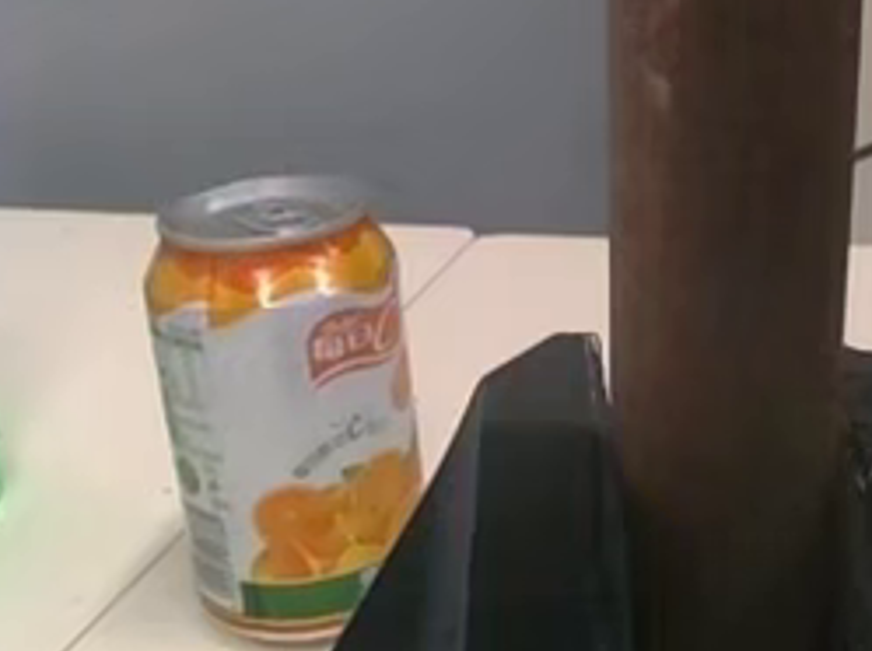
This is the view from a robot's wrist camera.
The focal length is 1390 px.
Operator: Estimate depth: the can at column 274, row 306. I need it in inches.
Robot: 12.7 inches.
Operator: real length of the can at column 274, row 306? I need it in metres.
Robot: 0.118 metres.
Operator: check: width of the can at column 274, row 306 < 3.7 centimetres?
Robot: No.
